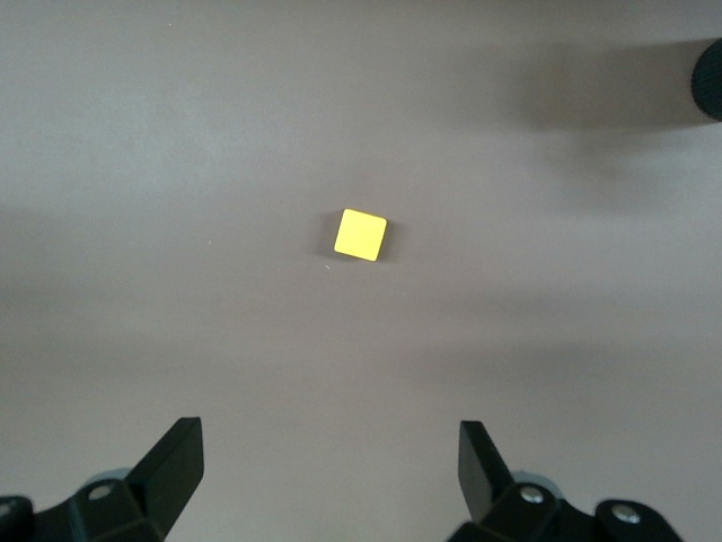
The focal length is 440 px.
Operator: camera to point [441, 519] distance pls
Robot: approx. 610 mm
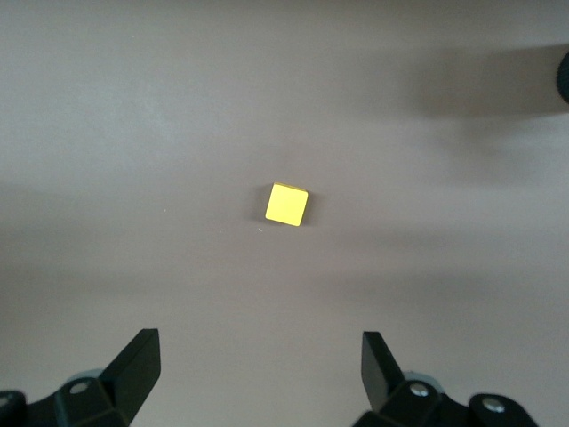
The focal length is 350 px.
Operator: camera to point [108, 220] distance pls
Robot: approx. 534 mm
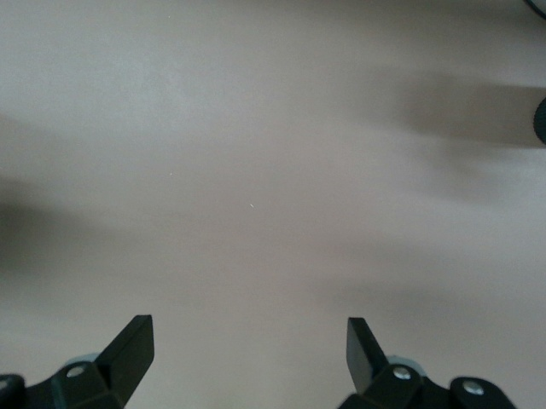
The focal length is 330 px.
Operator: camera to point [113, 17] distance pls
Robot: approx. 537 mm
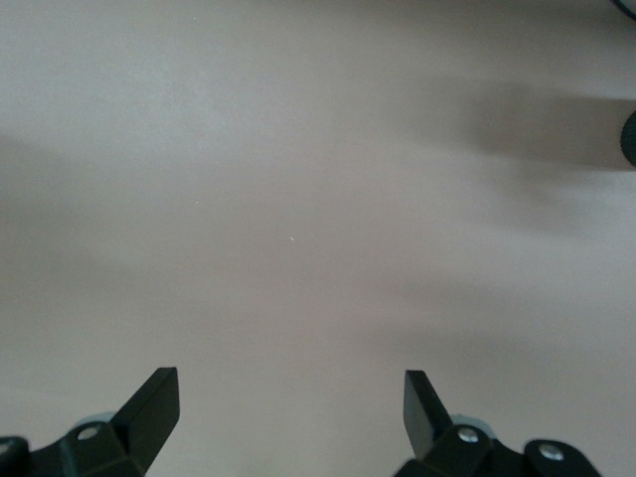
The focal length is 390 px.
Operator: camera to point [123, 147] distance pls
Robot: approx. 563 mm
